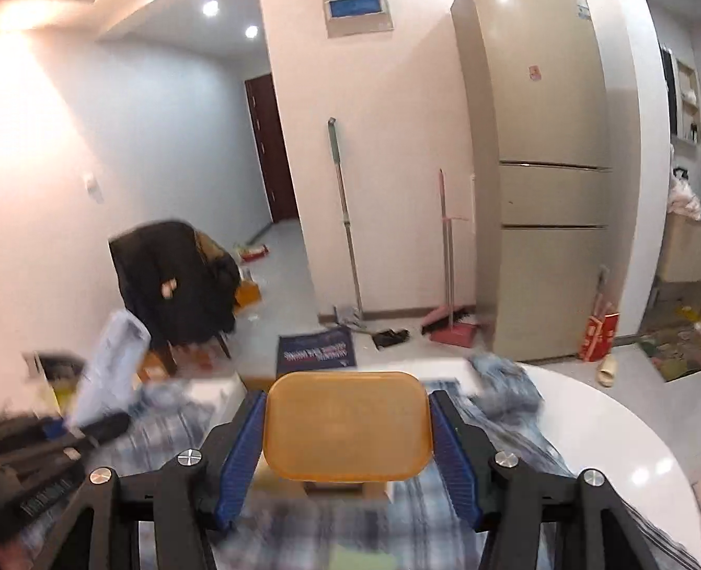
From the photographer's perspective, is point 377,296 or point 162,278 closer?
point 162,278

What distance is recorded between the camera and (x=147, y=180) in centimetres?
202.3

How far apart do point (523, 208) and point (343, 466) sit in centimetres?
123.5

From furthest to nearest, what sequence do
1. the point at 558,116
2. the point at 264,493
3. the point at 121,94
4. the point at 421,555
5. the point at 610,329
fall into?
the point at 121,94 → the point at 610,329 → the point at 558,116 → the point at 264,493 → the point at 421,555

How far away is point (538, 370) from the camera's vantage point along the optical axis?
17.22 inches

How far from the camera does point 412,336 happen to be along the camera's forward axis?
1.74m

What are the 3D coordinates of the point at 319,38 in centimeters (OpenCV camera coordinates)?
(-14.5, -124.9, 126.2)

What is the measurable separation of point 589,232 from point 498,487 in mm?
1412

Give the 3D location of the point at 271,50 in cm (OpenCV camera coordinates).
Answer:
(-39.8, -123.0, 130.6)

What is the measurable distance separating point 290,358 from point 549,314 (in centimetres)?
134.9

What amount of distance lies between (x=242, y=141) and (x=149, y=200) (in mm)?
1992

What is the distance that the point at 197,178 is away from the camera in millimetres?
2727

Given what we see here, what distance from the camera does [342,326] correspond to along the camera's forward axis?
1.91 metres

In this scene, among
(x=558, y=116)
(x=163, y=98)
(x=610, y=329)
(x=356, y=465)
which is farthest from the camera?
(x=163, y=98)

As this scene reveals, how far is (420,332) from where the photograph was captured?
5.767 ft

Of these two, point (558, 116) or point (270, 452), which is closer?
point (270, 452)

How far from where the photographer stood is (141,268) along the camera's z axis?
1.30 metres

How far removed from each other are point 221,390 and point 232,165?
11.478 ft

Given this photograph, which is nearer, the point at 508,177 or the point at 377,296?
the point at 508,177

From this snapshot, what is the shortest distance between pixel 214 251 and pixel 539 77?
1.58m

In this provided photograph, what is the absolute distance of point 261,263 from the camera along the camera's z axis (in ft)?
10.40

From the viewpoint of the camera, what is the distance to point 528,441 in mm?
295

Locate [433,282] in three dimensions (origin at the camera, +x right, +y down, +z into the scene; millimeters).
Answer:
(466, -17, 1780)
